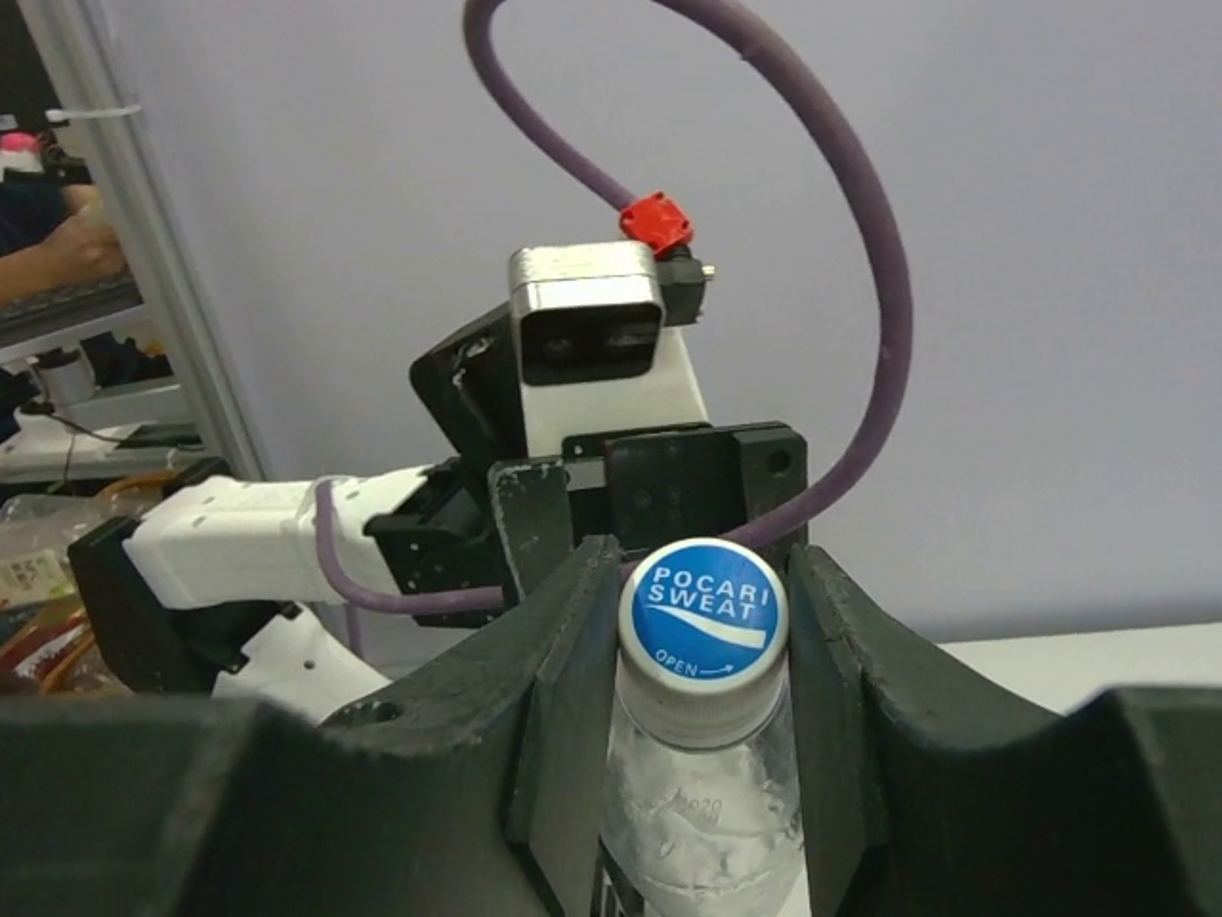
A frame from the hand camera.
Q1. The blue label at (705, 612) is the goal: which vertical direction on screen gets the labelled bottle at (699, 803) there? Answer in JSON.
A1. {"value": "up"}

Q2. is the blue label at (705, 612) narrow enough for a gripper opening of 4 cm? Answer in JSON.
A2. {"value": true}

